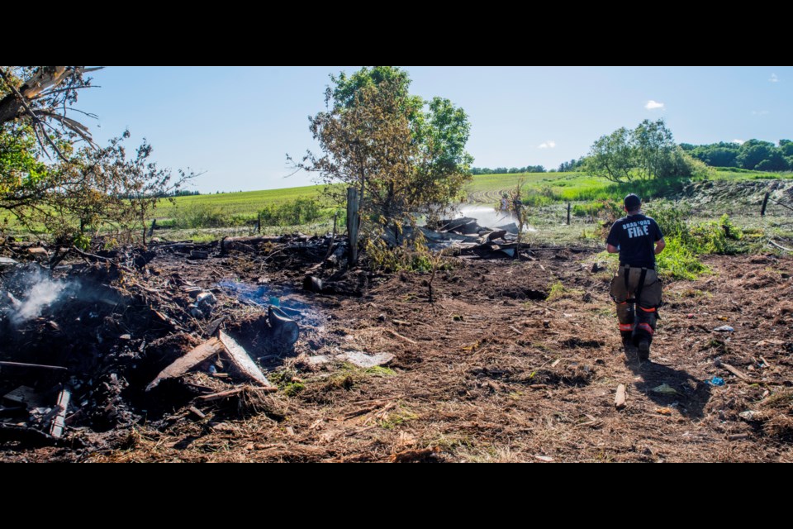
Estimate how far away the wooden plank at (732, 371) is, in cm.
489.3
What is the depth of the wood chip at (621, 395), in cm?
438.7
